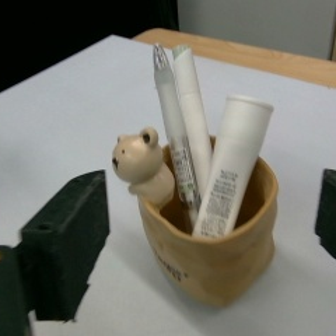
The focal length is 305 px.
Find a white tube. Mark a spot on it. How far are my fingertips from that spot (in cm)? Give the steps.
Where the fingertips would meet: at (209, 185), depth ≈ 11.2 cm
White tube: at (233, 164), depth ≈ 15.0 cm
Forward = object depth - fingertip depth = 15.0 - 11.2 = 3.8 cm
Right of the fingertips ≈ 1.4 cm
Down from the fingertips ≈ -0.8 cm
Total distance = √(forward² + right² + down²) = √(3.8² + 1.4² + (-0.8)²) = 4.1 cm
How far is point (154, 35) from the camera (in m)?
0.577
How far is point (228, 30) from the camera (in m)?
1.549
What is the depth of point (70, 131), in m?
0.358
